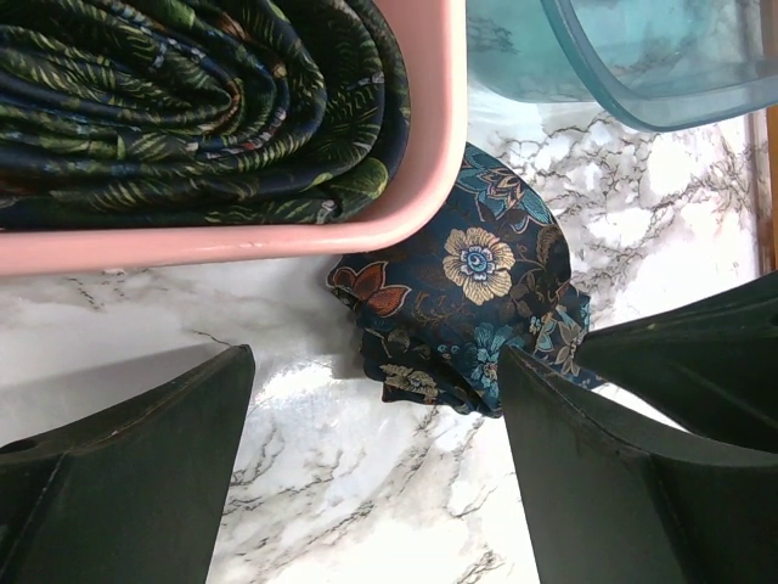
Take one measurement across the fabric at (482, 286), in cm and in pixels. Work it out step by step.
True span ≈ 8.1 cm
Opposite edges: (362, 339), (568, 249)
Span in pixels = √((568 - 362)² + (339 - 249)²) = 225 px
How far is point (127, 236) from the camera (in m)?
0.07
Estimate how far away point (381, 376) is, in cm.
16.2
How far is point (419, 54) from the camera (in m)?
0.10
